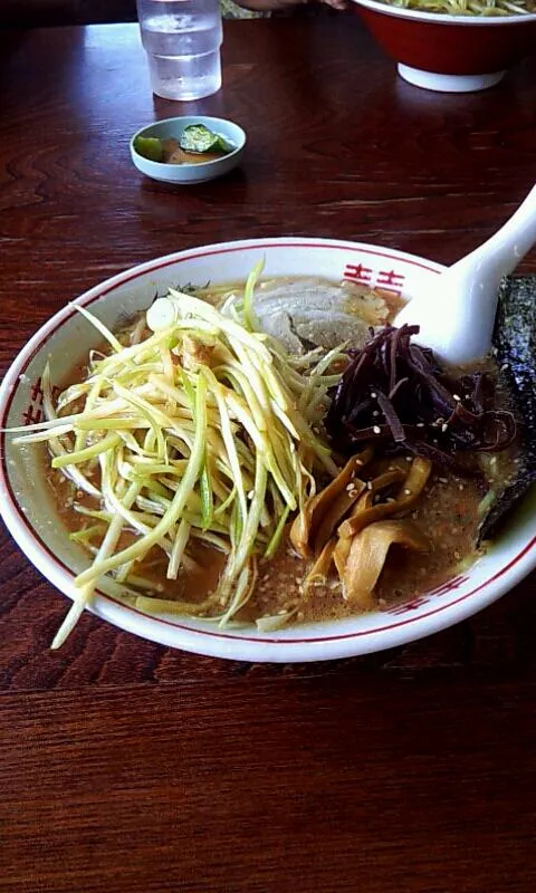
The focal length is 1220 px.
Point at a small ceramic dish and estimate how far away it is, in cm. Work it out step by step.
Pixel: (190, 169)
Edge pixels: (131, 156), (245, 144)
Size in pixels = sqrt((245 - 131)^2 + (156 - 144)^2) = 115 px
Actual size: about 7.9 cm
Distance = focal length * actual size / size in pixels = 1220 * 7.9 / 115 = 83.8 cm
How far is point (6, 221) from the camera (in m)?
0.816
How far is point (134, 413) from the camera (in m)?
0.601
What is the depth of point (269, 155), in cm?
87.9
